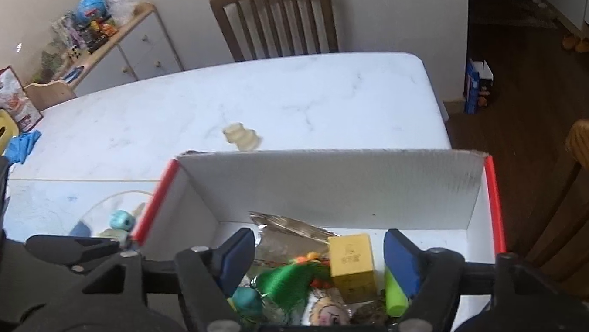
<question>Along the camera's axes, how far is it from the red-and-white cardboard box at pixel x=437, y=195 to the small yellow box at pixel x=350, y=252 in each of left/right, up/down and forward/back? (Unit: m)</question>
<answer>0.079 m left; 0.037 m down; 0.038 m back</answer>
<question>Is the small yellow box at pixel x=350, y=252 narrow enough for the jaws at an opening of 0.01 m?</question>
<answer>no</answer>
